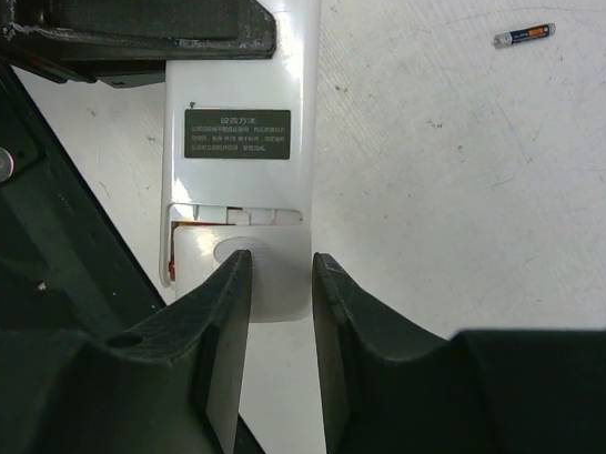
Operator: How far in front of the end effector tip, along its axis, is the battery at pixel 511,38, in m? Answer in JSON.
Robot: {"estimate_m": 0.225}
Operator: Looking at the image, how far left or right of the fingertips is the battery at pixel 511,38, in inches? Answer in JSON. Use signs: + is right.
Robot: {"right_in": 6.7}
